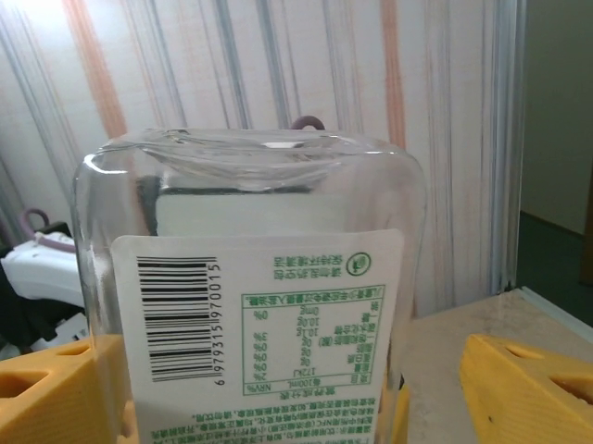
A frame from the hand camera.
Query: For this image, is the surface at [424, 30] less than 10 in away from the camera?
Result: No.
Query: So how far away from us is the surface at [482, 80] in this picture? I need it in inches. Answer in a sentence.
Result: Seen from the camera, the surface at [482, 80] lies at a depth of 29.0 in.
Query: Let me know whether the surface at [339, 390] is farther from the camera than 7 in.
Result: No.
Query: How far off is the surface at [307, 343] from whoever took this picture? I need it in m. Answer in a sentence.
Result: In this image, the depth of the surface at [307, 343] is roughly 0.071 m.
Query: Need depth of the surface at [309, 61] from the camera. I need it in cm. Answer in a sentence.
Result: Seen from the camera, the surface at [309, 61] lies at a depth of 66.4 cm.
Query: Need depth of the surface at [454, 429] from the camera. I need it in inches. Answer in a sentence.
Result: The distance from the camera to the surface at [454, 429] is 22.2 in.
